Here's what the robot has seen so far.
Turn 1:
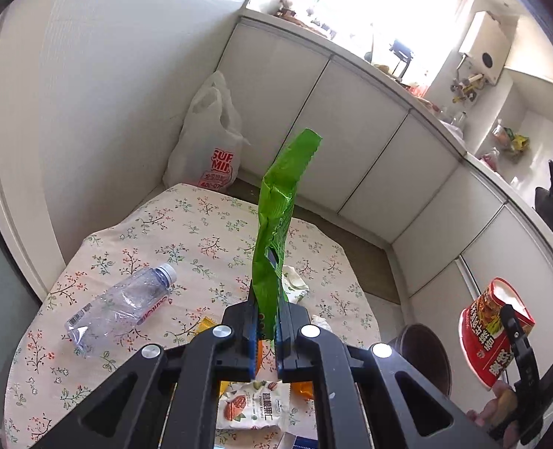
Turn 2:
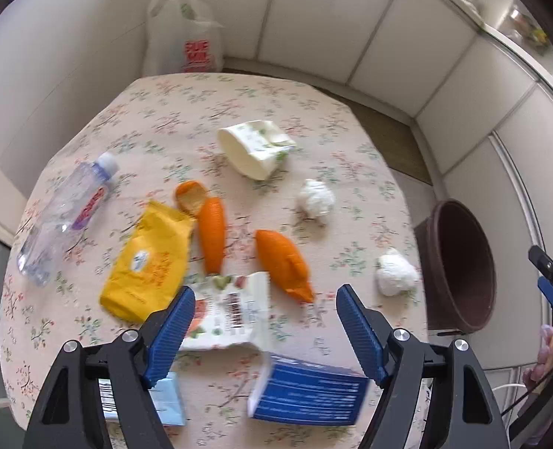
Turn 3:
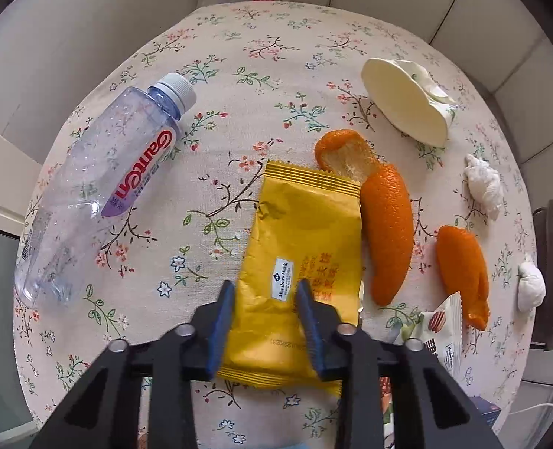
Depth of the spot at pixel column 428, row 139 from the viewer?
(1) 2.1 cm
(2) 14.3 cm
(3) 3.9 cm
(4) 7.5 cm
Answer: 2
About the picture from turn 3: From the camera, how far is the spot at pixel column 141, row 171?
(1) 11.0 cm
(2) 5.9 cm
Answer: 1
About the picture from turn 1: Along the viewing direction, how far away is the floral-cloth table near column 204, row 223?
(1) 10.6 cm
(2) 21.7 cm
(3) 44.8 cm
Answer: 3
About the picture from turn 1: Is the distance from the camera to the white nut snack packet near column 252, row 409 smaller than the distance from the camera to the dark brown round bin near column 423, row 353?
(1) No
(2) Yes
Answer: 2
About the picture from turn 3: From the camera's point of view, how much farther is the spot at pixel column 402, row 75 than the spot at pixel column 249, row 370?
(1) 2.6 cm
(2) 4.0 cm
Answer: 1
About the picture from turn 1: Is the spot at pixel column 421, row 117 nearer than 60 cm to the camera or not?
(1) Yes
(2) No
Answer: 2
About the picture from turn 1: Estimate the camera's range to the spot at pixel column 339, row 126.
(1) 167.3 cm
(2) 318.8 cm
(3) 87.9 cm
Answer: 3
